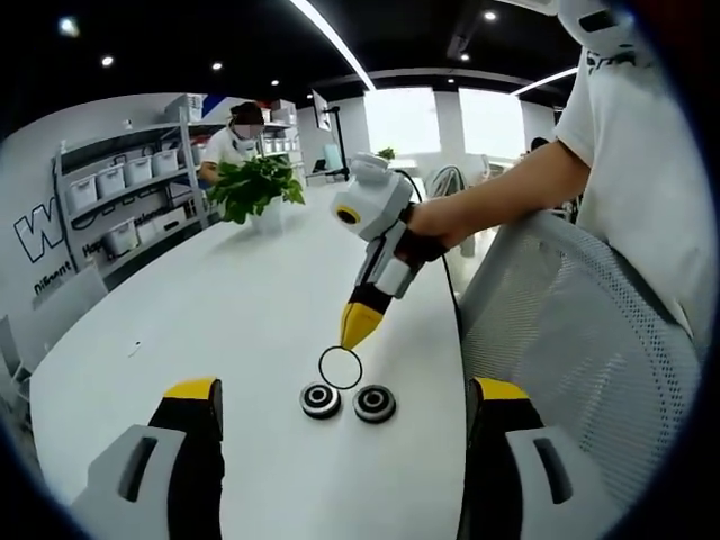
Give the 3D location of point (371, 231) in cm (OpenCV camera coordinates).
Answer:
(1.8, -4.7, 25.8)

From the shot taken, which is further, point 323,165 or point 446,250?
point 323,165

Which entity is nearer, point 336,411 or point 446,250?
point 336,411

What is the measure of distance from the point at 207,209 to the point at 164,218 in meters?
0.522

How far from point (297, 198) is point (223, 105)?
12.008 feet

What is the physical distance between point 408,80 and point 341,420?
20.203ft

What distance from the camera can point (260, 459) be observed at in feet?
0.569

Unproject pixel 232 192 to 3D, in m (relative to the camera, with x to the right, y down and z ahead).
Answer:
(-0.434, -0.286, 0.723)

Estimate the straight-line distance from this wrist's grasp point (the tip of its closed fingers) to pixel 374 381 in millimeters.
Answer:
160

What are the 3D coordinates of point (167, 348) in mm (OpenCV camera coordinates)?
(-349, 137, 322)

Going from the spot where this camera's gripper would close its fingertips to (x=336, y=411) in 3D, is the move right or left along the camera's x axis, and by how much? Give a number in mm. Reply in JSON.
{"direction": "left", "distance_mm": 24}

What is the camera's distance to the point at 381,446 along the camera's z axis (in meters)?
0.186

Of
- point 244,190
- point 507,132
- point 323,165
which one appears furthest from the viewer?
point 507,132

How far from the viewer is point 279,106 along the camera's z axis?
3.708 m

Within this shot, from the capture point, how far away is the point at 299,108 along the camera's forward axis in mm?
4774

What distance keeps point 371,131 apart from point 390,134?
0.471 m

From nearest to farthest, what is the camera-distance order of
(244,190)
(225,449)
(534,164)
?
(225,449) < (534,164) < (244,190)

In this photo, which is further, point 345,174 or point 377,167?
point 345,174

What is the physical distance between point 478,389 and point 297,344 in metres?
0.280

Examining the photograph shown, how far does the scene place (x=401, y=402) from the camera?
230mm

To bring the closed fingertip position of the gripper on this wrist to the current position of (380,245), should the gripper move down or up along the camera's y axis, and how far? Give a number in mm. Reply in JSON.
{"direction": "up", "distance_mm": 90}

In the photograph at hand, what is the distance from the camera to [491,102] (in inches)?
154.78

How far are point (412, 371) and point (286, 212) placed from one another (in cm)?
104.8

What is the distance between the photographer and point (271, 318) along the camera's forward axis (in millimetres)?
387

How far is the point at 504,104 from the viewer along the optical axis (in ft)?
12.544

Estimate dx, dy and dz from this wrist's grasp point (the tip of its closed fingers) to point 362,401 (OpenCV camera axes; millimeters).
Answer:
(4, 71, 103)

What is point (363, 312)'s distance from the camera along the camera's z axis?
0.707 feet
